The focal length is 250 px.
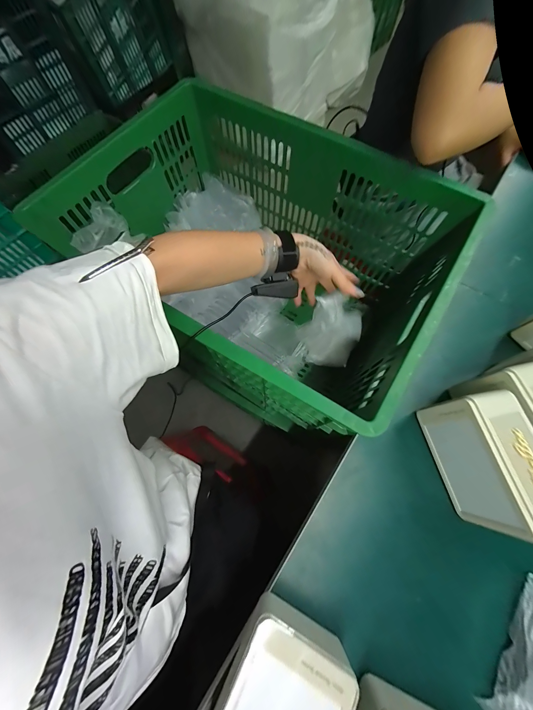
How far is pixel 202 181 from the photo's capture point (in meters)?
0.663

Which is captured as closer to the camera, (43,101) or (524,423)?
(524,423)

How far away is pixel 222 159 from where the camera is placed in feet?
2.104

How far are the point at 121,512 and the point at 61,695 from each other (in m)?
0.115

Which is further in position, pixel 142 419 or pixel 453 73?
pixel 142 419

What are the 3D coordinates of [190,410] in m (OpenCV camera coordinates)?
(-0.289, 0.212, 0.950)

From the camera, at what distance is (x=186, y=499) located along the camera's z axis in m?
0.403

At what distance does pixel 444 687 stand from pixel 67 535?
0.419 m

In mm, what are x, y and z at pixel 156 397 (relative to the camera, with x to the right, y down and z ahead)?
(-385, 148, 870)

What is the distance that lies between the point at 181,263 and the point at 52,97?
4.493ft

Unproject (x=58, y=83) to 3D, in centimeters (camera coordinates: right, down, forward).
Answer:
(-83.3, -108.5, 99.3)

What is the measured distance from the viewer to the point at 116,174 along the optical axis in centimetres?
50.6

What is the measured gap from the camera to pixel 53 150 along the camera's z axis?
107.8 cm

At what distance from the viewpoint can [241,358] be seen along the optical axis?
12.88 inches

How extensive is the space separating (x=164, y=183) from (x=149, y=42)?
105.3cm

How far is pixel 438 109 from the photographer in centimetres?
34.9

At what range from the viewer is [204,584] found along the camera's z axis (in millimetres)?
384

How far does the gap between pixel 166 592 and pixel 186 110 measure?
851mm

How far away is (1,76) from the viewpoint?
0.880 metres

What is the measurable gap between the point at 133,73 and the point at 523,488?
71.17 inches

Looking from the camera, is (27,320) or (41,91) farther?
(41,91)

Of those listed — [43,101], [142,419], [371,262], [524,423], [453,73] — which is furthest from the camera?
[43,101]

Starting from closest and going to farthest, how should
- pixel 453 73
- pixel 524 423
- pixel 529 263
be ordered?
1. pixel 524 423
2. pixel 453 73
3. pixel 529 263
